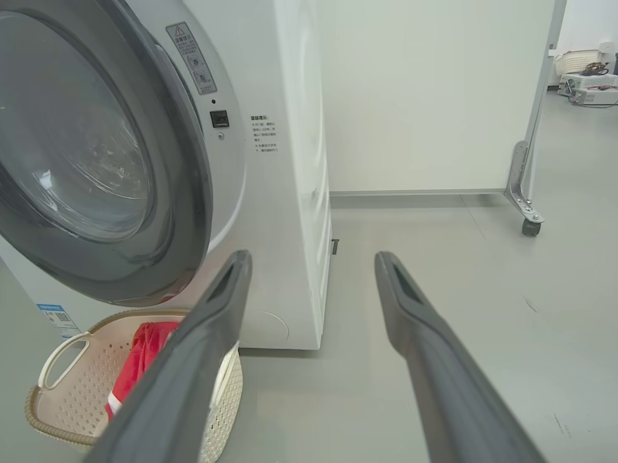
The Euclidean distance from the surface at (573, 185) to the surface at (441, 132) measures 62.0cm.
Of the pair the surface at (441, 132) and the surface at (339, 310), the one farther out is the surface at (441, 132).
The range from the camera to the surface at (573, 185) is 117.4cm.
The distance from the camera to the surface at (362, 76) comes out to 94.4cm.
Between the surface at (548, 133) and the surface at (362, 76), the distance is 137.3cm.
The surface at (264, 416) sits 52.3cm from the camera.
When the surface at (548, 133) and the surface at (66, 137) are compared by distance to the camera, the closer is the surface at (66, 137).
